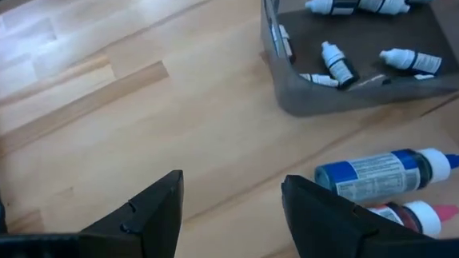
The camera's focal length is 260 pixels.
To lose sight of the red-labelled bottle at 419,216 as quickly as possible by panning, which way should the camera go, right or left? Left
Would a line sliding down from the top of the photo reach the small white-capped bottle at 406,59 before the red-labelled bottle at 419,216? Yes
If the image were mirrored left to right before planning, on which side, left or right, would the small white-capped bottle at 406,59 appear? Left
